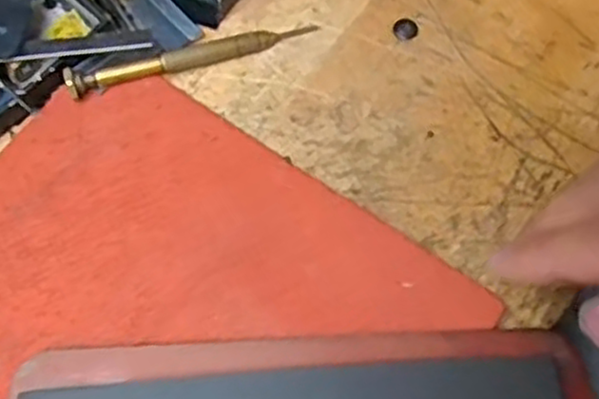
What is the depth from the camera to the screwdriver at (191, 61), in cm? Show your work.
Edges: (64, 79), (319, 27)
Physical span parallel to the image plane: about 11.2 cm
Apparent span = sqrt((319 - 64)^2 + (79 - 27)^2) = 260 px
Focal length: about 760 px
Distance = focal length * physical span / apparent span = 760 * 11.2 / 260 = 32.7 cm
